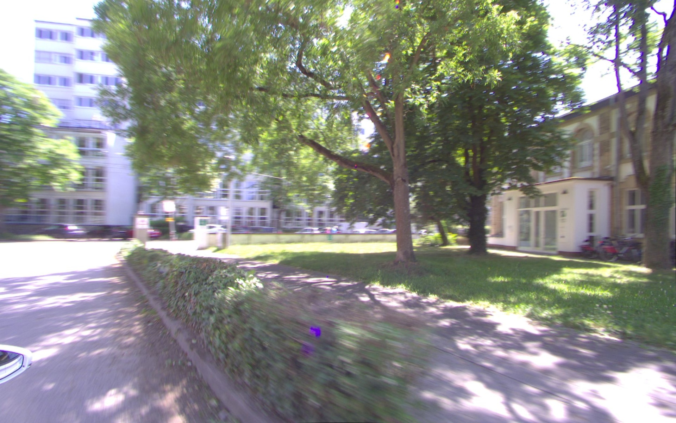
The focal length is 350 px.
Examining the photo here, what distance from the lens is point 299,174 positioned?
52.6ft

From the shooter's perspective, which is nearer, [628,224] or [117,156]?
[628,224]

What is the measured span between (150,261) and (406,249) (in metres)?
6.67

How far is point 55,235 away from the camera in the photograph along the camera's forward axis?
103 ft

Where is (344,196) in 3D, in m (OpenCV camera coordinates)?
(0.28, -0.95, 15.57)

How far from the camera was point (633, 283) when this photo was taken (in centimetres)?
775

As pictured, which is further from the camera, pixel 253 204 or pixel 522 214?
pixel 253 204

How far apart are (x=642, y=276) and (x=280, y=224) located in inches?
1573

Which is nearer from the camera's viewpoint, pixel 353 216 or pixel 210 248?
pixel 353 216

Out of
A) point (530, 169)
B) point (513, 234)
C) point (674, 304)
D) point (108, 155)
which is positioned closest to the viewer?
point (674, 304)

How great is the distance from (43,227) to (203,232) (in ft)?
96.9

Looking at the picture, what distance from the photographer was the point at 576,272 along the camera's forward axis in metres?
9.53

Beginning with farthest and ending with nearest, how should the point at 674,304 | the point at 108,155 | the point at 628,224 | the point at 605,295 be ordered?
the point at 108,155
the point at 628,224
the point at 605,295
the point at 674,304

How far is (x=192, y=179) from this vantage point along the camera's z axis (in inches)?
473

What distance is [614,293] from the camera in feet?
20.1

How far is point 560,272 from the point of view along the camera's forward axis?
9530mm

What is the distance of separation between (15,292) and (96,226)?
121ft

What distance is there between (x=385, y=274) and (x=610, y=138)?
16078 millimetres

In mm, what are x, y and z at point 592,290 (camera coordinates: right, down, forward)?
(5002, 1372, 6814)

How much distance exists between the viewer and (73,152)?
33.0 meters

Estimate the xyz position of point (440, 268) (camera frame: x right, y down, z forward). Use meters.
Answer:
(2.86, 1.36, 9.69)

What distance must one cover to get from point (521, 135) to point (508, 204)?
9.75 meters

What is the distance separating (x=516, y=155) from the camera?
43.2 feet
